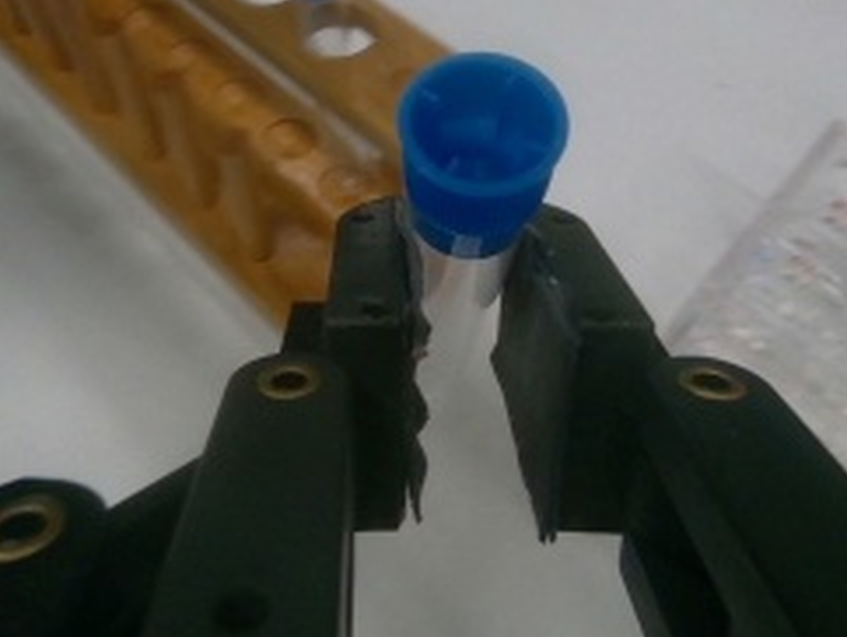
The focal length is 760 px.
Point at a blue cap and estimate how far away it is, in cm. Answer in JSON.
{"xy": [481, 113], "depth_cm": 7.3}
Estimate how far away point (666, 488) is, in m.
0.07
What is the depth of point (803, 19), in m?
0.35
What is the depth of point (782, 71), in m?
0.33
